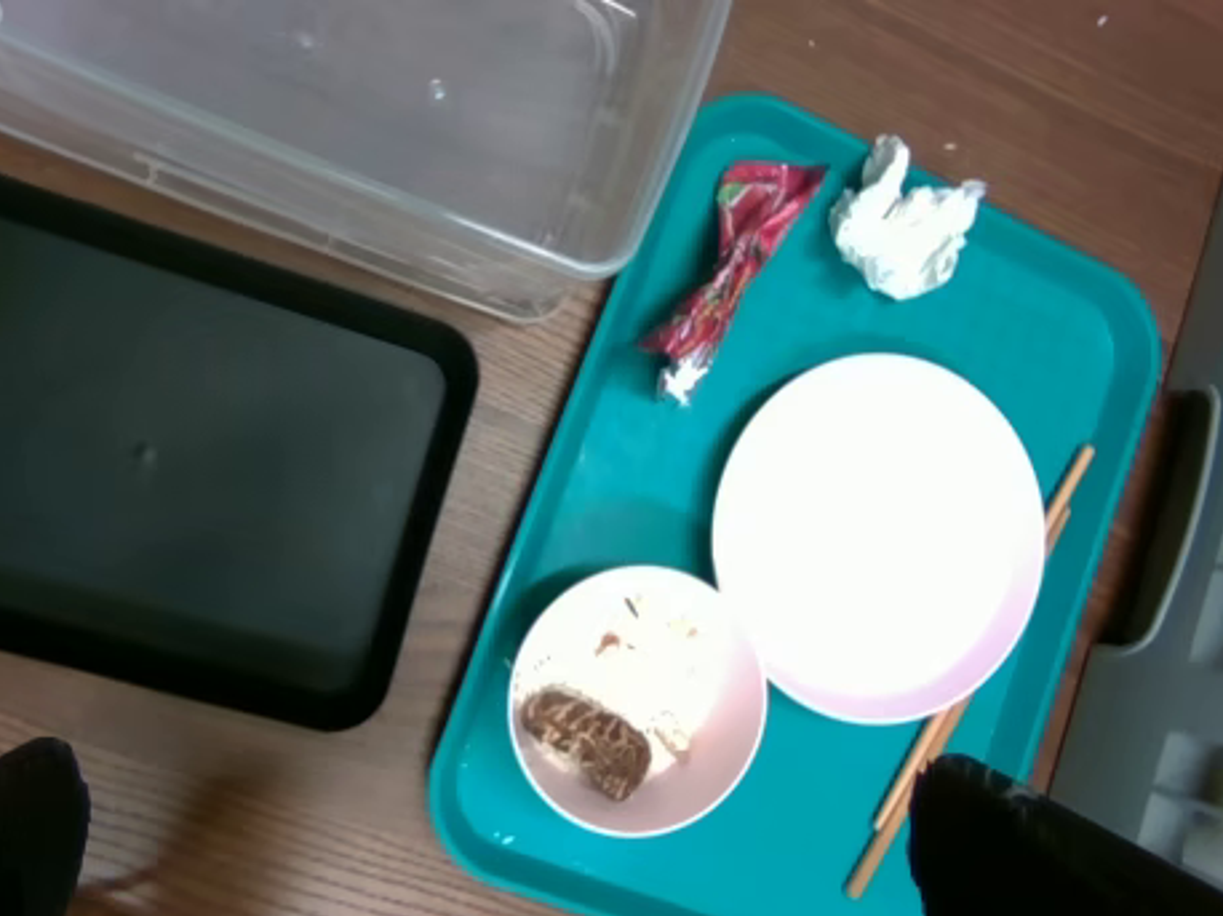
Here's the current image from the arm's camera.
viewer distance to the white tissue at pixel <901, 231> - 42.8cm.
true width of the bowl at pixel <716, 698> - 11.6cm.
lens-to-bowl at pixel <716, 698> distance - 41.1cm.
